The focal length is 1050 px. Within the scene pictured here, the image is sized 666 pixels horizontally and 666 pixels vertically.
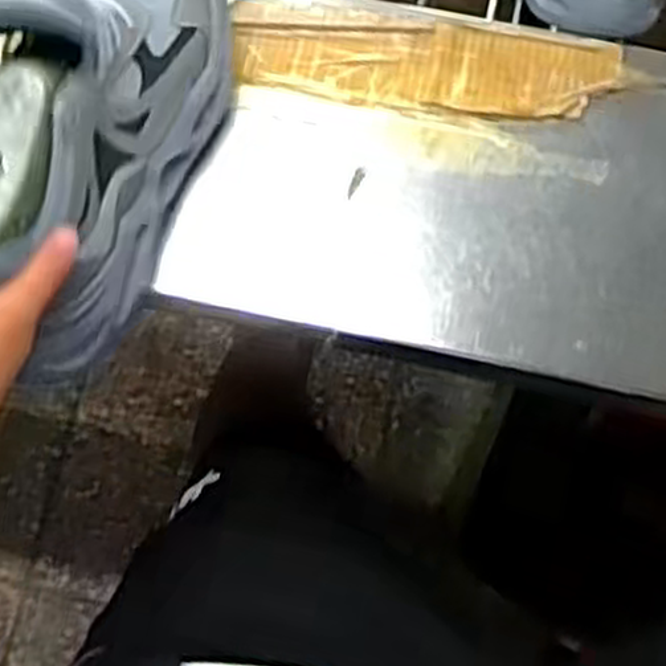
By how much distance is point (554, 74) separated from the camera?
70.3 centimetres

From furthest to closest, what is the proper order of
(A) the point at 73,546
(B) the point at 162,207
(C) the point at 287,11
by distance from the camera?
(A) the point at 73,546 → (C) the point at 287,11 → (B) the point at 162,207

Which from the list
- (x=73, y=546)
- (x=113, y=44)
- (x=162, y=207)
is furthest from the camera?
(x=73, y=546)

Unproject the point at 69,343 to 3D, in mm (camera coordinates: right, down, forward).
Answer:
(-148, 5, 591)

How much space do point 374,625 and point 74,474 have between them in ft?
2.427

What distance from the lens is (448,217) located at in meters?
0.684

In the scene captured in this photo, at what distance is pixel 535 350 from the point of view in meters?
0.669

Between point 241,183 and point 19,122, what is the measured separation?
0.608 ft

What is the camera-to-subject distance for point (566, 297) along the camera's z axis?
67.5 cm

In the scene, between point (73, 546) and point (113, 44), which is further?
point (73, 546)

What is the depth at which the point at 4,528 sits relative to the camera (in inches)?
51.35

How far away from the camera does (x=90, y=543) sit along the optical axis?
130.7 cm

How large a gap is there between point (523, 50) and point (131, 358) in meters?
0.809

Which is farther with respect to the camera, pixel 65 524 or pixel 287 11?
pixel 65 524

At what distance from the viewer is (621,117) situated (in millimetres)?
699

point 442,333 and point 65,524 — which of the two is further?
point 65,524

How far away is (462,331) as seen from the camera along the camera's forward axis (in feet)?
2.208

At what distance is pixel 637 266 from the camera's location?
68.5 centimetres

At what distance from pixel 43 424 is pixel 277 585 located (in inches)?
28.66

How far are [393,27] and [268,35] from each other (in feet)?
0.286

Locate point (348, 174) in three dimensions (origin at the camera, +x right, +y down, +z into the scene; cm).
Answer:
(1.0, -10.5, 68.6)

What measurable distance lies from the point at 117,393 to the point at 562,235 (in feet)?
2.674

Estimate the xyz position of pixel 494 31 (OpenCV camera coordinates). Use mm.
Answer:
(111, -208, 711)
